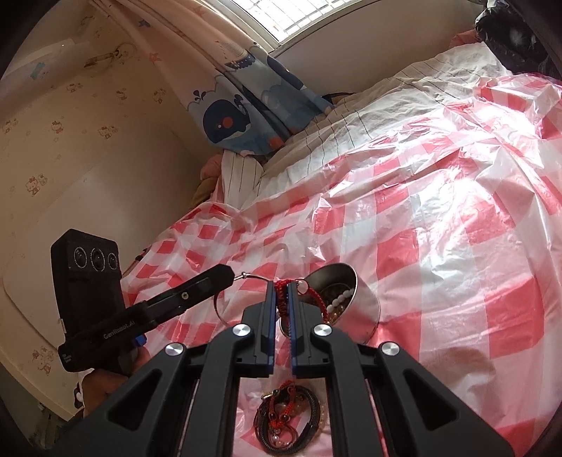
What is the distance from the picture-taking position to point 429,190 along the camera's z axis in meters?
0.24

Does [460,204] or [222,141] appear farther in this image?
[222,141]

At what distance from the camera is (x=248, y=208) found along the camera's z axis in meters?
0.63

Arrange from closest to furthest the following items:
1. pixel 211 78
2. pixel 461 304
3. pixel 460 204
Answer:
pixel 461 304 < pixel 460 204 < pixel 211 78

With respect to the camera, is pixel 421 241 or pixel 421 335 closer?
pixel 421 335

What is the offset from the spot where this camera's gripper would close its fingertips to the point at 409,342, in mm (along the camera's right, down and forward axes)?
(103, 51, 10)

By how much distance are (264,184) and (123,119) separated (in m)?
1.03

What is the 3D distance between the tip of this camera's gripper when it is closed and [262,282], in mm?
216

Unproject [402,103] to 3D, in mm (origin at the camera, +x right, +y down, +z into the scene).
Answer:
(359, -397, 488)

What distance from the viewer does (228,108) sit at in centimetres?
86.5

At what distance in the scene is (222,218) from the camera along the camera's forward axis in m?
0.69

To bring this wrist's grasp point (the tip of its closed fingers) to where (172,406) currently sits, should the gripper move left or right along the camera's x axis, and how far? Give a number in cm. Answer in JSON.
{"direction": "left", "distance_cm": 3.5}

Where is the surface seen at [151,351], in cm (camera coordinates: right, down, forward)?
(-28.6, 25.1, 35.9)

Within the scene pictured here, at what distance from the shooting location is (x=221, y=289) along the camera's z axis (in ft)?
0.49

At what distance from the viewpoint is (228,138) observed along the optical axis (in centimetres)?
91.8

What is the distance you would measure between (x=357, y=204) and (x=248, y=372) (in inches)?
12.66

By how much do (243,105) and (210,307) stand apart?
32.01 inches

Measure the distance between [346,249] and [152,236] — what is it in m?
1.00

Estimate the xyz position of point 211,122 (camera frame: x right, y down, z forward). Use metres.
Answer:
(-0.342, -0.543, 0.897)

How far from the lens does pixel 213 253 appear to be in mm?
614

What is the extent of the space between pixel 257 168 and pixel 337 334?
2.835ft

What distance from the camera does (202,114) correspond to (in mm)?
868

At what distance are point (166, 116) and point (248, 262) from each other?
1253mm

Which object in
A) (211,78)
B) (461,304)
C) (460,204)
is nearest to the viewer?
(461,304)

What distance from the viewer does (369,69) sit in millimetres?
693

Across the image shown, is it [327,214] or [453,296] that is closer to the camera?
[453,296]

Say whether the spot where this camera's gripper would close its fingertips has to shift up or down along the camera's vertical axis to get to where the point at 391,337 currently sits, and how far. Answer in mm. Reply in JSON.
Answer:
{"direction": "down", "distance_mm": 54}
